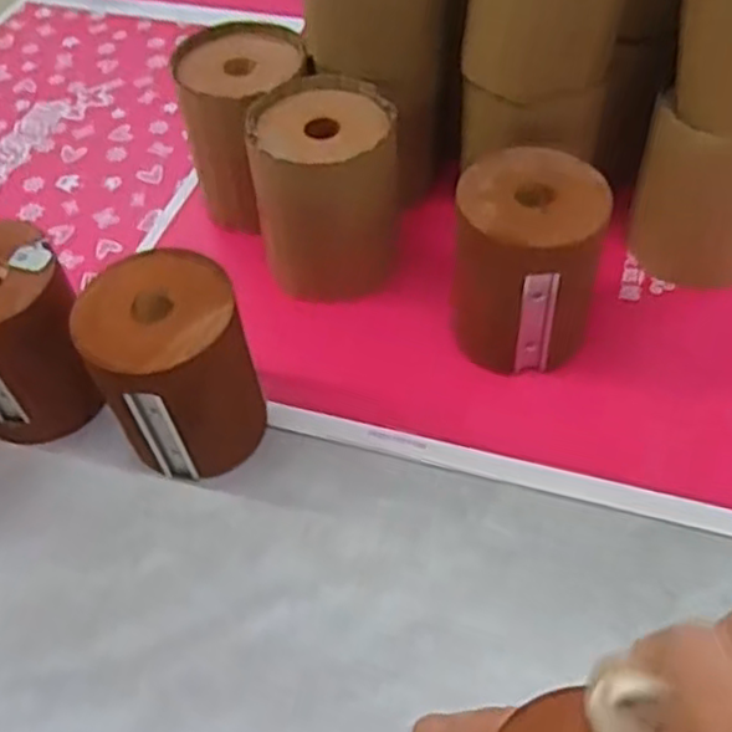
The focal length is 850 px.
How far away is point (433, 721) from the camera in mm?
309

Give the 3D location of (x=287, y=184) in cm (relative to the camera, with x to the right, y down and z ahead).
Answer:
(-4.3, -10.1, 47.4)

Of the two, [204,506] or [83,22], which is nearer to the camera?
[204,506]

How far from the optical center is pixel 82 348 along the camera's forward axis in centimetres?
39.6

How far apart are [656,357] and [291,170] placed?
0.785ft

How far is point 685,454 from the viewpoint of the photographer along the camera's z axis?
46.4 cm

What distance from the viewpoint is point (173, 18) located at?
0.781 meters

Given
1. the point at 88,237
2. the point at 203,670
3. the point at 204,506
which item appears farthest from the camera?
the point at 88,237

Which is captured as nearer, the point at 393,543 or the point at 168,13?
the point at 393,543

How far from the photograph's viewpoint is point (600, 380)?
0.496m

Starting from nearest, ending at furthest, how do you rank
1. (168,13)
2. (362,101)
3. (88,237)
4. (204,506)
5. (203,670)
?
(203,670), (204,506), (362,101), (88,237), (168,13)

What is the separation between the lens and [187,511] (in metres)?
0.451

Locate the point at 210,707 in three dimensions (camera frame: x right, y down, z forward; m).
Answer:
(-0.070, 0.154, 0.382)

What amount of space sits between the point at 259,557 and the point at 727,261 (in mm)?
332

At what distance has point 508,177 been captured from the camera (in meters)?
0.454

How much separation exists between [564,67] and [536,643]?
1.002ft

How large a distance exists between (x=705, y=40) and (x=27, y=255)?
1.179ft

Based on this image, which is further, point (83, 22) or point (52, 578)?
point (83, 22)

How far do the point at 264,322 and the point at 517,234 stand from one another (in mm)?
169

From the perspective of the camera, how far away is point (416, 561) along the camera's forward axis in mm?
425

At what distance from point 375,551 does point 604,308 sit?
0.218 meters

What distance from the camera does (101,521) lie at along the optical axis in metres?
0.447

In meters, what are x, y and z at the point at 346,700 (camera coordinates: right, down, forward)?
(-0.009, 0.150, 0.380)
